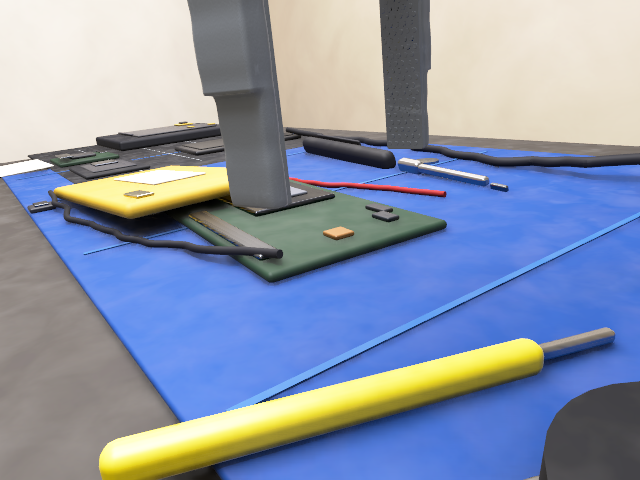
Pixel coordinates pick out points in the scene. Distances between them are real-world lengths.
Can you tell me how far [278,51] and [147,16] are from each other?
716 millimetres

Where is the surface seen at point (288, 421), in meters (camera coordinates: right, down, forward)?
(-0.014, 0.080, 0.222)

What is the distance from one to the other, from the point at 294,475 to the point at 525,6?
69.93 inches

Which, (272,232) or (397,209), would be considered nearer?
(272,232)

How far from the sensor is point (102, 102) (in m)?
2.441

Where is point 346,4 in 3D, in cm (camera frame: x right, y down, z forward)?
(12.1, -107.7, 228.8)

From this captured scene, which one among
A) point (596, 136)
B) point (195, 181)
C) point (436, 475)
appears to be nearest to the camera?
point (436, 475)

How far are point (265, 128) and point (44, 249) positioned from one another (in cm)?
50.3

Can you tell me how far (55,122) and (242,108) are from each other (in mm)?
2524

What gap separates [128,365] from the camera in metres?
0.318

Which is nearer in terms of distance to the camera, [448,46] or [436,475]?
[436,475]

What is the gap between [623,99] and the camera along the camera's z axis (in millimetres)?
1451

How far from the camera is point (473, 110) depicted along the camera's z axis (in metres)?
1.878

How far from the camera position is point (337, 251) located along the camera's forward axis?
43.8 centimetres

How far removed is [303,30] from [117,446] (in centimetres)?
266.4

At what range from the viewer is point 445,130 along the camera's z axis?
2010 mm

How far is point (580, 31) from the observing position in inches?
59.01

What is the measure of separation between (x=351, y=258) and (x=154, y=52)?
2.456 metres

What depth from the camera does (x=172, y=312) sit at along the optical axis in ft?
1.225

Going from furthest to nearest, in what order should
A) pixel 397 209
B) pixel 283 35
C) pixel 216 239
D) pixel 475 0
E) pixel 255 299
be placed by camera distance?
pixel 283 35, pixel 475 0, pixel 397 209, pixel 216 239, pixel 255 299

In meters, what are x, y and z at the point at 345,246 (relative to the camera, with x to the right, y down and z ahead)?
(0.023, 0.006, 0.448)

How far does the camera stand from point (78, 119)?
239.5cm
